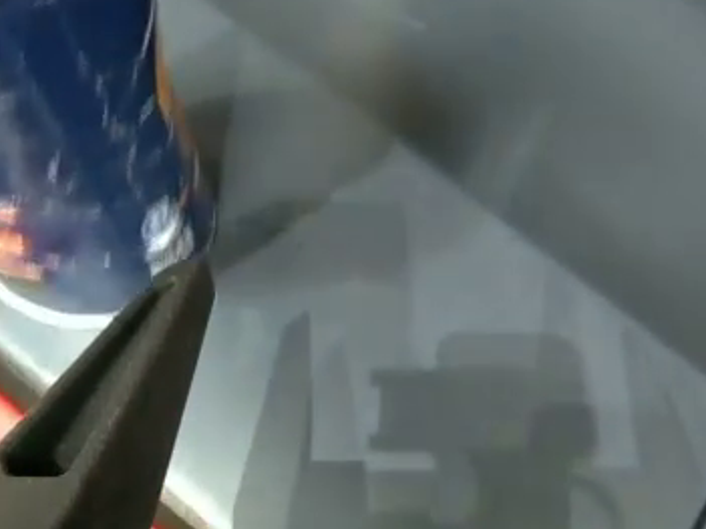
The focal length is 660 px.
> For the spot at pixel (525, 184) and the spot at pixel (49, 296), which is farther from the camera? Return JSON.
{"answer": "spot at pixel (525, 184)"}
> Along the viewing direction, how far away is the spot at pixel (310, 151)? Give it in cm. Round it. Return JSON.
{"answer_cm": 24}
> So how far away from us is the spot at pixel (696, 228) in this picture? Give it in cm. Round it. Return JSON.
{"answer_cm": 24}
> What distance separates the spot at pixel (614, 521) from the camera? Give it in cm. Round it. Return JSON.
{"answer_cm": 19}
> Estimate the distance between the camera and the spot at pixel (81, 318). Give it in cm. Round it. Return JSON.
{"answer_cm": 21}
